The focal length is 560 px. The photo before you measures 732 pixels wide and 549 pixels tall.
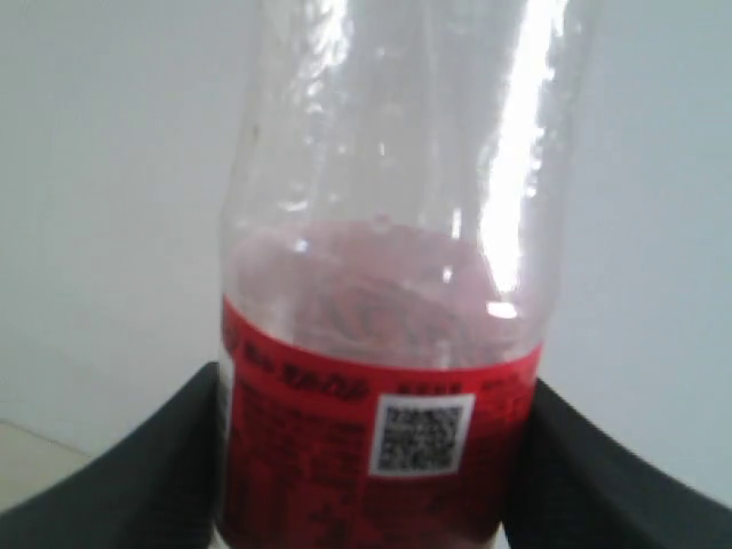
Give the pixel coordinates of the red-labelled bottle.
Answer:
[389,287]

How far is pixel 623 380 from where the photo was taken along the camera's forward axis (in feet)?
1.252

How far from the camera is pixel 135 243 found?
41.9cm

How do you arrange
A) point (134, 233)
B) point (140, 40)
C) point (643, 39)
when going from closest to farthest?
point (643, 39) < point (140, 40) < point (134, 233)

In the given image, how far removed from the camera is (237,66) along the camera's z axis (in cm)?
33.9

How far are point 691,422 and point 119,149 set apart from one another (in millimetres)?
429

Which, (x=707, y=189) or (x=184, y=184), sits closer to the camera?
(x=707, y=189)

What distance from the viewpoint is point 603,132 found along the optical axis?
1.011 ft

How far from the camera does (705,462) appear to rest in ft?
1.311

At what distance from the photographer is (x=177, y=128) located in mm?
366

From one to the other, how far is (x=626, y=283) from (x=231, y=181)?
25.5 cm

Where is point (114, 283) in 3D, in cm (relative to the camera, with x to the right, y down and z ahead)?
(-19.5, 2.5, 44.3)

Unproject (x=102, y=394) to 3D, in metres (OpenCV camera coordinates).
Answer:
(-0.236, 0.128, 0.511)

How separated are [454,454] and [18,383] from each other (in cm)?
56.1

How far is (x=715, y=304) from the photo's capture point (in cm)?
34.0

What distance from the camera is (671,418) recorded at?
0.388 meters

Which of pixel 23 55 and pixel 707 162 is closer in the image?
pixel 707 162

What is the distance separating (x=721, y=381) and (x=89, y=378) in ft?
1.617
